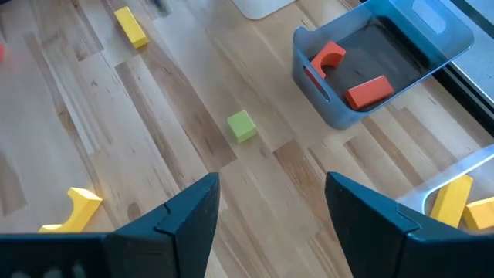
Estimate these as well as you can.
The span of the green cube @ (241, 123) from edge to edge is 2.9 cm.
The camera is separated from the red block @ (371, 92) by 36.1 cm.
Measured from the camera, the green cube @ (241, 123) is 33.4 cm away.
